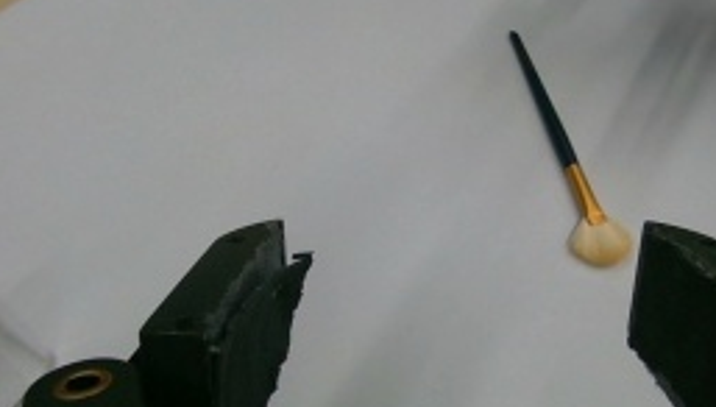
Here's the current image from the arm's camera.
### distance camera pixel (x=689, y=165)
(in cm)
about 29.6 cm

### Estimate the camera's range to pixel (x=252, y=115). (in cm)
about 31.6 cm

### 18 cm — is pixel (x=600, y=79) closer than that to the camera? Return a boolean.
false

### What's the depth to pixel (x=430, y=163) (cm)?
about 29.6 cm

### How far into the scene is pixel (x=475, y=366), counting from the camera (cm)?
about 23.2 cm

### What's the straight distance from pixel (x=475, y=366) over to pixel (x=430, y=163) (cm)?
about 10.6 cm

